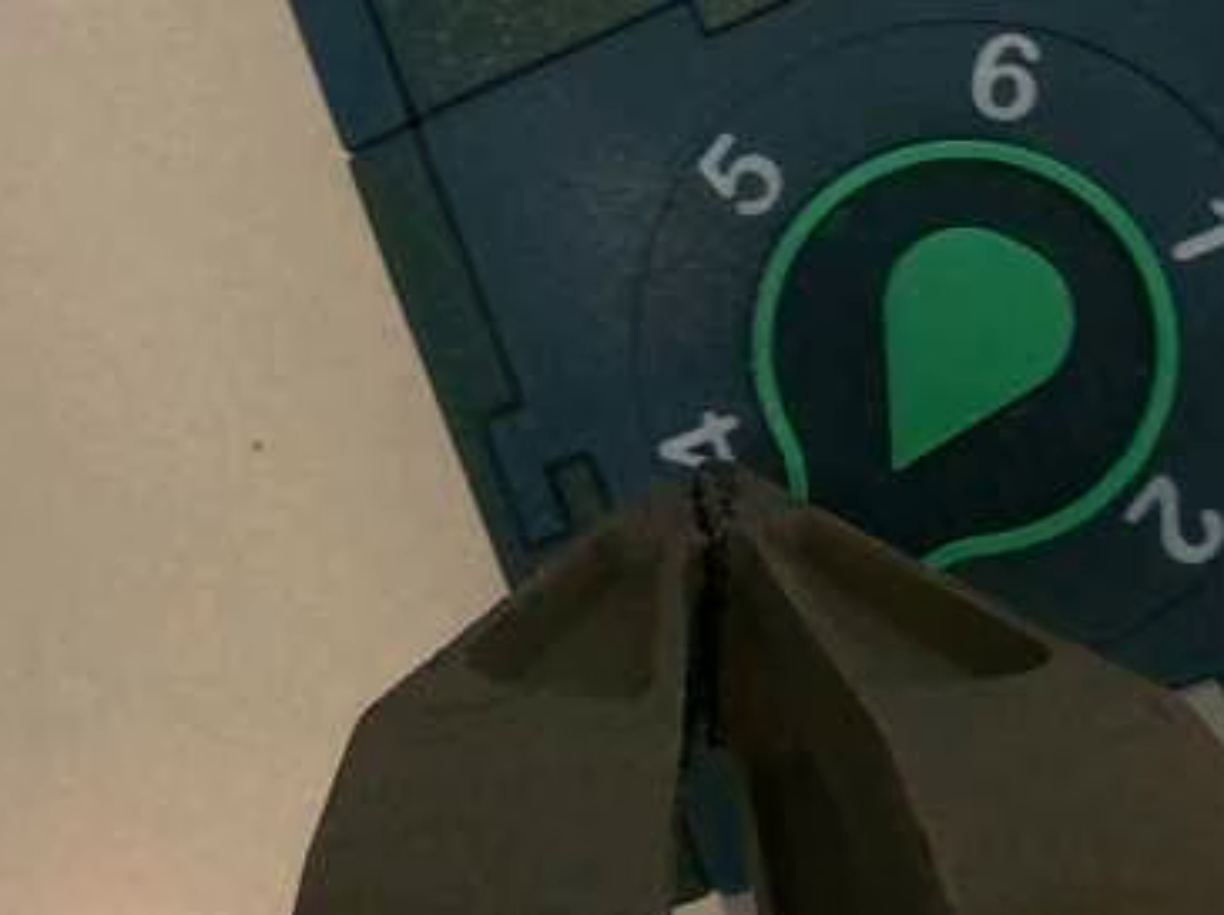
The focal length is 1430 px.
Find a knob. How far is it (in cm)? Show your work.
Location: (964, 346)
Opposite edges: (752, 353), (1178, 353)
Size in pixels = 1178 - 752 = 426 px
Real size ≈ 4.1 cm
Depth = focal length * real size / size in pixels = 1430 * 4.1 / 426 = 13.8 cm
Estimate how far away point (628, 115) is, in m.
0.17
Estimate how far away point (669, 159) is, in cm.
17.0
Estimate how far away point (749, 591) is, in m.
0.11
